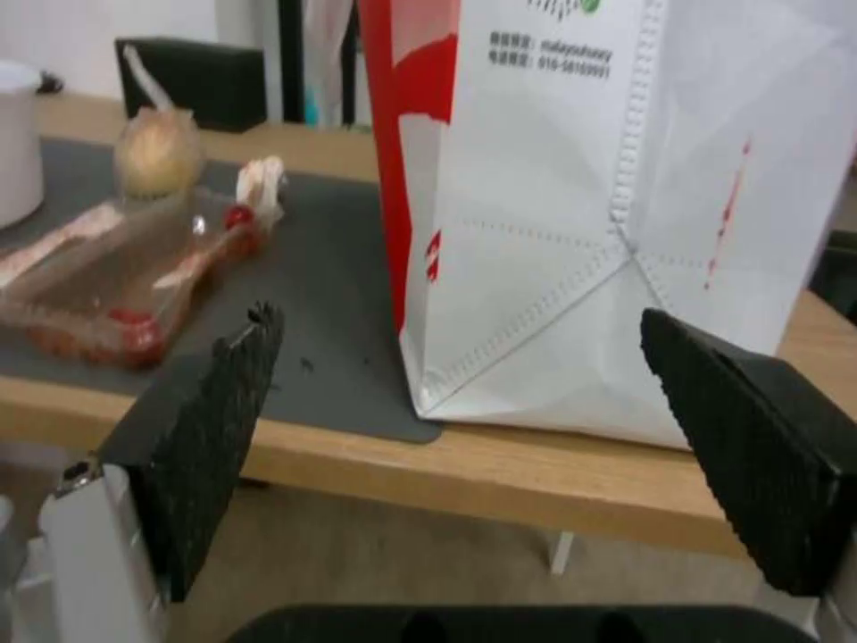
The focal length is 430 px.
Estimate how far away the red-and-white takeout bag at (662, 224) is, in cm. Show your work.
True span ≈ 24.2 cm
Opposite edges: (385, 224), (828, 224)
Span in pixels = 828 − 385 = 443 px
Distance from the camera = focal length × true span ÷ span in pixels = 430 × 24.2 ÷ 443 = 23.5 cm
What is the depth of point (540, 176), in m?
0.223
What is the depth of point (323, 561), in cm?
106.2
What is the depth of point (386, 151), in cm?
26.7
